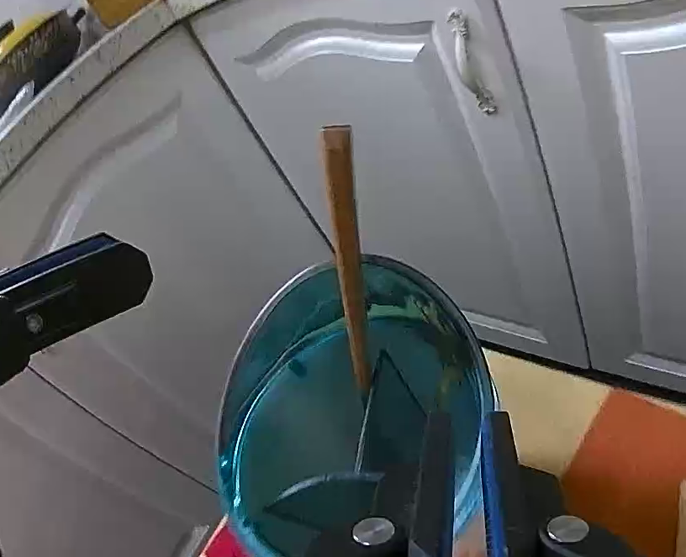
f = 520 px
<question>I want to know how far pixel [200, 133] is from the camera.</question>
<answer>In camera coordinates, pixel [200, 133] has a depth of 70.5 cm.</answer>
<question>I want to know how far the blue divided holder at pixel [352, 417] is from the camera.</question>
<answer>In camera coordinates, the blue divided holder at pixel [352, 417] has a depth of 22.9 cm.</answer>
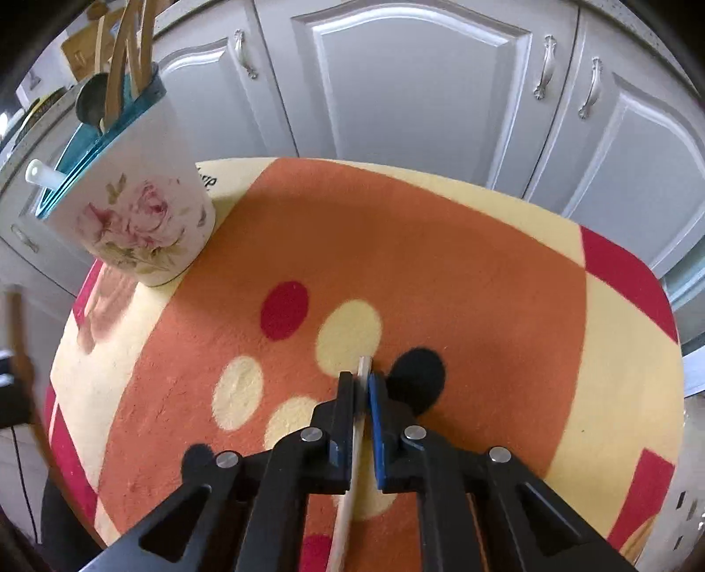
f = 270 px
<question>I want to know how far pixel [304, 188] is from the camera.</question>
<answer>In camera coordinates, pixel [304, 188] has a depth of 18.5 cm.</answer>
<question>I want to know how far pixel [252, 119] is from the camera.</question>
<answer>In camera coordinates, pixel [252, 119] has a depth of 41.0 cm.</answer>
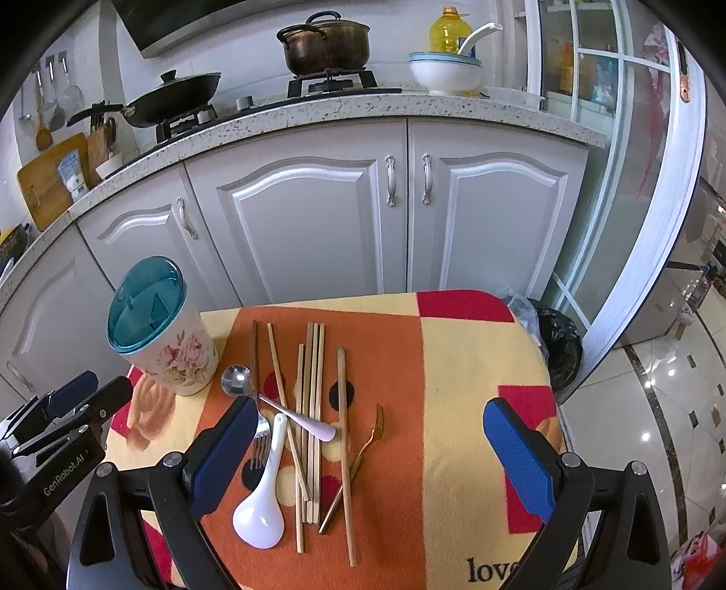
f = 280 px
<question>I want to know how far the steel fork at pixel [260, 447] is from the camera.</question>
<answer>In camera coordinates, the steel fork at pixel [260, 447] has a depth of 25.5 cm.</answer>
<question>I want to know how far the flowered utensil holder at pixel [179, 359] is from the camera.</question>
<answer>In camera coordinates, the flowered utensil holder at pixel [179, 359] has a depth of 25.6 cm.</answer>
